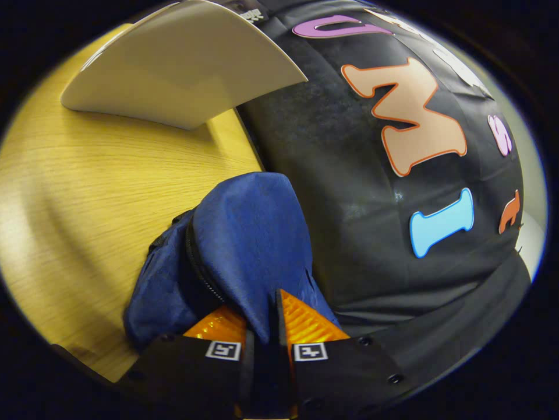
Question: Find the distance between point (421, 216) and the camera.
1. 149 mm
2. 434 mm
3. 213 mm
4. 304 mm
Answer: 2.

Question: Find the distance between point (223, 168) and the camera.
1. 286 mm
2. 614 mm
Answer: 1.

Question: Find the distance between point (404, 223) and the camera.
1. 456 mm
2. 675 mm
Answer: 1.

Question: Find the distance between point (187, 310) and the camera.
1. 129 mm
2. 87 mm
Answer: 2.

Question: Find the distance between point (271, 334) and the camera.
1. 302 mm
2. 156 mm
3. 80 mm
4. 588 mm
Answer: 3.

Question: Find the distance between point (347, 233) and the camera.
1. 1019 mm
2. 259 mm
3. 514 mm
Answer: 3.

